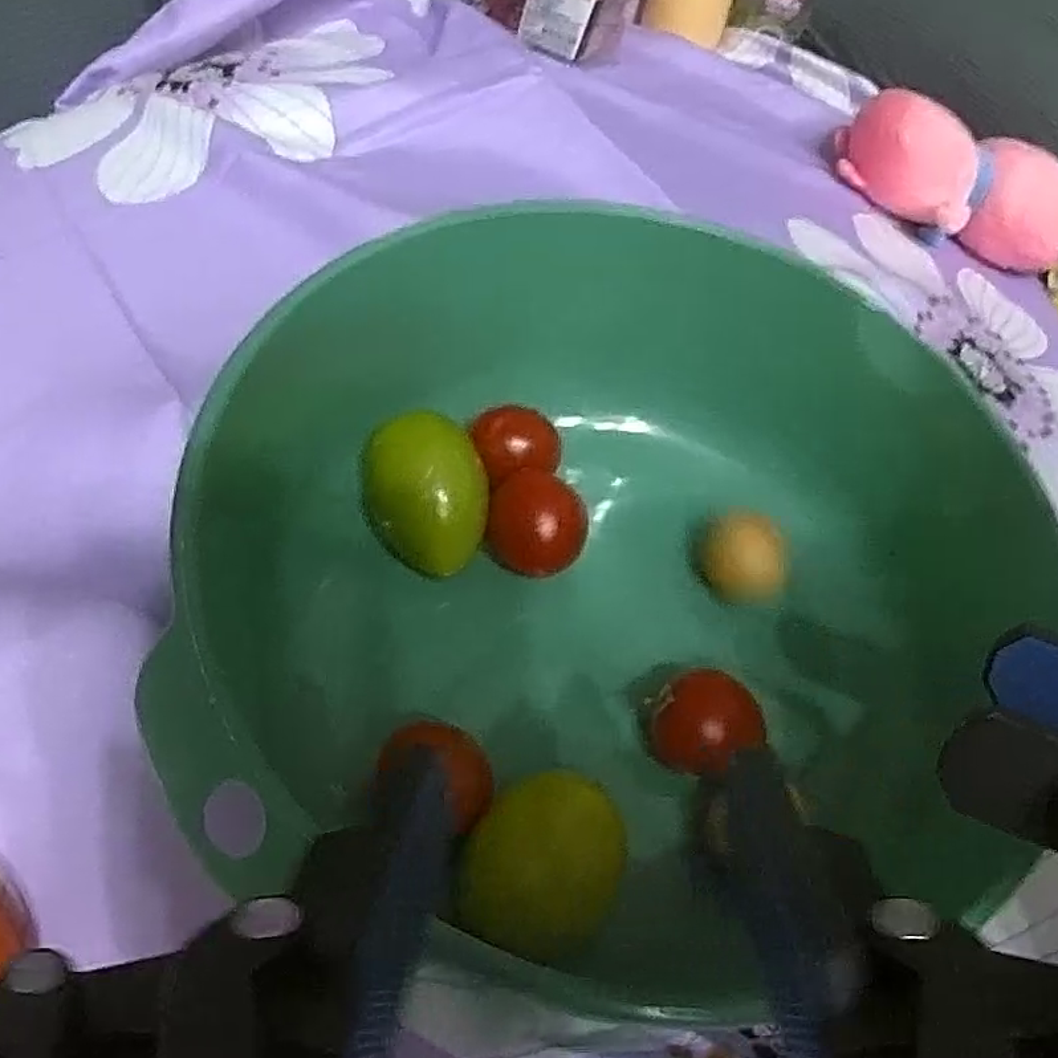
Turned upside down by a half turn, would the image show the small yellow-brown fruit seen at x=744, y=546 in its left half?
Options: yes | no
yes
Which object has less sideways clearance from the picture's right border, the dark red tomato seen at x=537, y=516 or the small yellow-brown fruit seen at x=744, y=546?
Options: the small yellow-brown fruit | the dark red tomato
the small yellow-brown fruit
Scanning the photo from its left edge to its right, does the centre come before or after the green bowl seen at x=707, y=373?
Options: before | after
before
